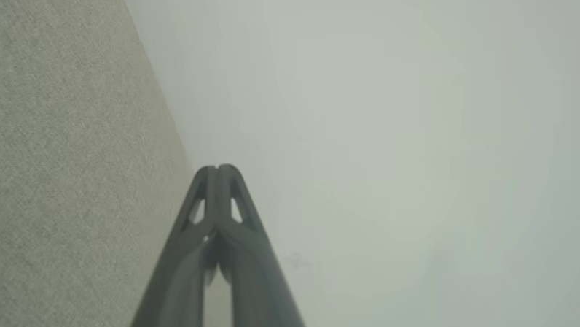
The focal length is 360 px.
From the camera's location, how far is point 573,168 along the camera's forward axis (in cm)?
77.6

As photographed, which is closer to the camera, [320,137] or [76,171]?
[76,171]

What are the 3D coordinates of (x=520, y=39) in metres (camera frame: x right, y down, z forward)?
(0.366, -0.200, 0.614)

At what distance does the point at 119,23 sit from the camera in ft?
0.97

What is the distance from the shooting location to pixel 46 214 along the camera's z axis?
0.599 ft

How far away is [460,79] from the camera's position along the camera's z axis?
2.164ft

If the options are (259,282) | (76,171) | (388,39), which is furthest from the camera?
(388,39)

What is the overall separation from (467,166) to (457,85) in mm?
187

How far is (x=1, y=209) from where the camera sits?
0.15 m

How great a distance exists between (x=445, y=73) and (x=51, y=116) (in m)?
0.63

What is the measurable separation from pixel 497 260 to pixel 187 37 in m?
0.90

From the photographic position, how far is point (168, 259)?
2.86 inches

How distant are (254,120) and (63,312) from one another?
54.3 cm

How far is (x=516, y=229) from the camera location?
0.89 meters

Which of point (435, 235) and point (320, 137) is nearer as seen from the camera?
point (320, 137)

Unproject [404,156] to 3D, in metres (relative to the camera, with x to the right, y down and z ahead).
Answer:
(0.228, -0.015, 0.764)

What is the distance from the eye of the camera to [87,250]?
0.21 meters

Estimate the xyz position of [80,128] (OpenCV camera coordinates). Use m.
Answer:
(-0.140, -0.024, 0.221)

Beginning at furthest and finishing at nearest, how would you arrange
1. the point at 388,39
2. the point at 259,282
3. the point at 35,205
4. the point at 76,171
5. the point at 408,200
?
the point at 408,200 → the point at 388,39 → the point at 76,171 → the point at 35,205 → the point at 259,282

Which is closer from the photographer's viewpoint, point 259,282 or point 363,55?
point 259,282

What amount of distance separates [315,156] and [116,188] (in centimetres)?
53.6

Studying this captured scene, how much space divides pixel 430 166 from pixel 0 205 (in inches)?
29.80

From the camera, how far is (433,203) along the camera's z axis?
841 millimetres
